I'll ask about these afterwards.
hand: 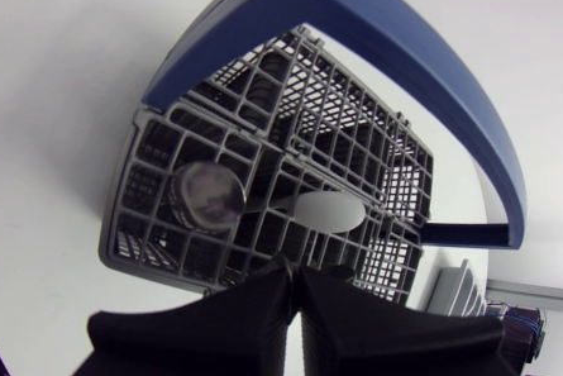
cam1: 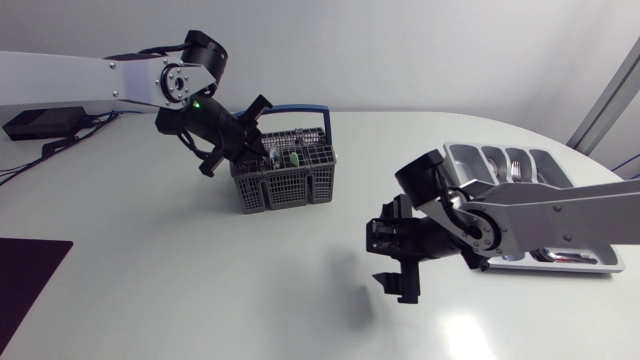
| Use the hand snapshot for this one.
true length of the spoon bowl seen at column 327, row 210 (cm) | 4 |
